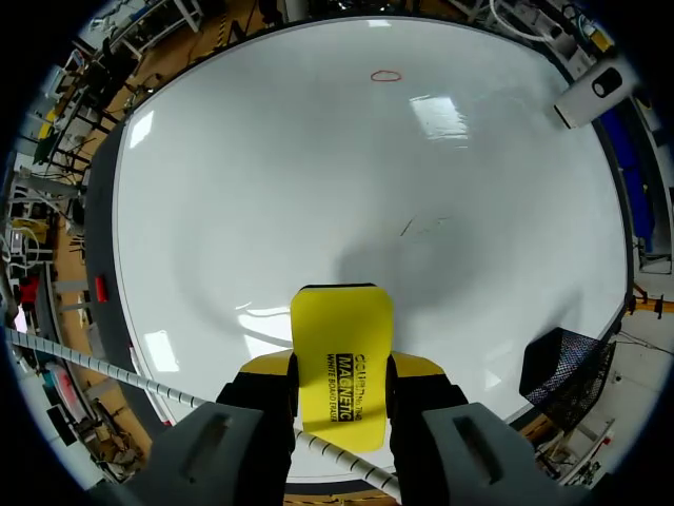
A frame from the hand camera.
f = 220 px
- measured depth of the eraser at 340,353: 9.2 cm
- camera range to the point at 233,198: 17.3 cm
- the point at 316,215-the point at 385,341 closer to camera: the point at 385,341
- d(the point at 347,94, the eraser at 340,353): 21.4 cm
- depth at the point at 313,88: 17.3 cm
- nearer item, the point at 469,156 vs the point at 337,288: the point at 337,288
